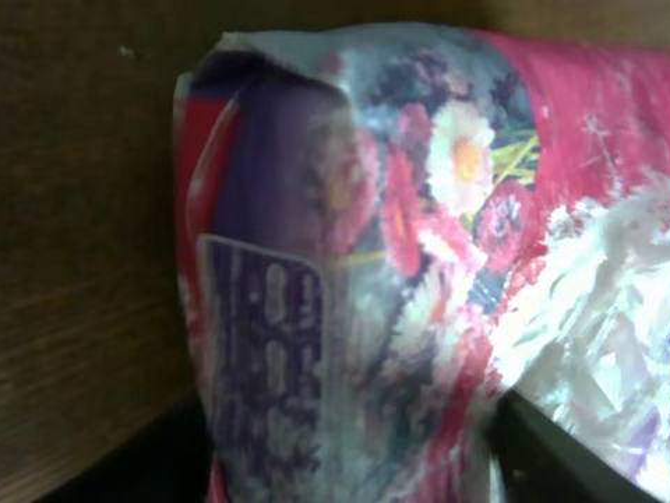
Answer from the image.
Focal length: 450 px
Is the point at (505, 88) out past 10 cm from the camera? No
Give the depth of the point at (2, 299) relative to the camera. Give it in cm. Along the camera's viewing axis, the point at (2, 299) is 8.5 cm out.
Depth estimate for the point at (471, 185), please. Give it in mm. Along the camera's viewing axis, the point at (471, 185) is 71 mm out.
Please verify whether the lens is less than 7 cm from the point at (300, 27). No
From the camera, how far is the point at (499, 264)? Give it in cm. Along the camera's viewing axis, the point at (499, 264) is 7.6 cm out.
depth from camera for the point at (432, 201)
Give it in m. Seen from the camera, the point at (432, 201) lies at a depth of 0.067 m.
